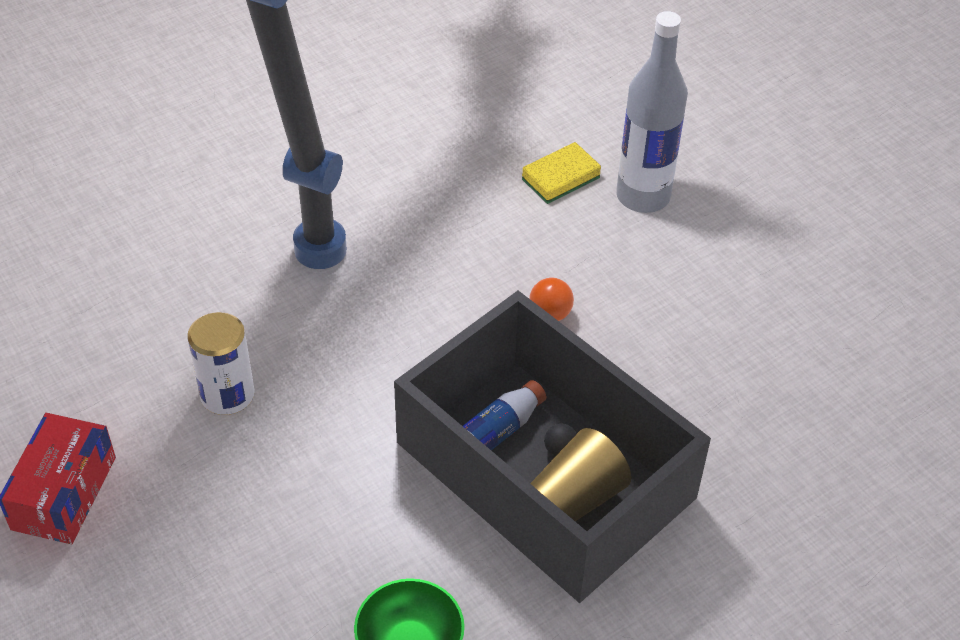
the sponge @ (561, 172) camera depth - 2.03 metres
range to pixel (561, 469) - 1.64 metres
camera range to the cup @ (584, 474) - 1.64 metres
pixel (166, 309) compared to pixel (475, 446), nearer - pixel (475, 446)
sensor-to-box @ (57, 478) distance - 1.64 metres
the ball @ (553, 297) observed depth - 1.84 metres
pixel (90, 490) camera depth - 1.68 metres
